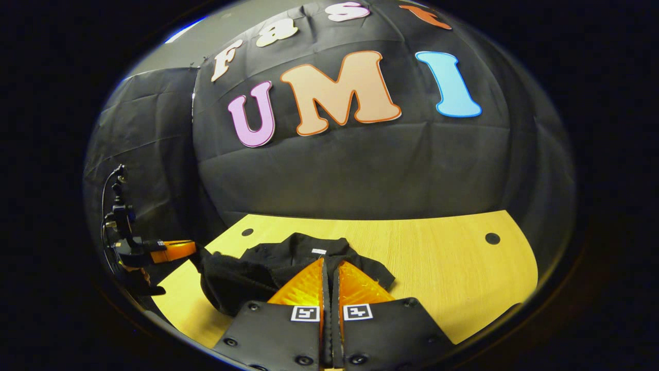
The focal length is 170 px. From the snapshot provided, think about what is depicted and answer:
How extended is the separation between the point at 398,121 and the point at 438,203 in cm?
33.8

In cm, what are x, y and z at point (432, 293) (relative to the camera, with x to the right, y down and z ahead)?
(22.1, 21.7, 24.9)

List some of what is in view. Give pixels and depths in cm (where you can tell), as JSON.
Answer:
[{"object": "raised sleeve", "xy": [226, 278]}, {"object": "garment", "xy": [304, 252], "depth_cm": 46.5}, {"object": "table", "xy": [453, 268], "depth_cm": 28.6}]

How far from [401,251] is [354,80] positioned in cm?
59.6

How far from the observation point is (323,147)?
564 millimetres

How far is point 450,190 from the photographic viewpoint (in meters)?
0.463

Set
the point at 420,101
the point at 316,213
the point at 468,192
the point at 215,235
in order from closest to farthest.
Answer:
the point at 420,101, the point at 468,192, the point at 316,213, the point at 215,235

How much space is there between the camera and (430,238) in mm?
408

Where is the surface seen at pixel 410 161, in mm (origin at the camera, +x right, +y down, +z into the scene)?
(267, -147, 482)

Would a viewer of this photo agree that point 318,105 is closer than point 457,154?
No

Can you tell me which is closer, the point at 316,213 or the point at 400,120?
the point at 400,120

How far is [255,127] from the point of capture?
2.015 feet

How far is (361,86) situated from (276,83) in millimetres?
332

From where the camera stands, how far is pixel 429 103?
1.203 feet

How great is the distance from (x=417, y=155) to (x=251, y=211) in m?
0.814

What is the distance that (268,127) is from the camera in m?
0.596

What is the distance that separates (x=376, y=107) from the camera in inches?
17.28

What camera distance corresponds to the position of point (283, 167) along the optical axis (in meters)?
0.653
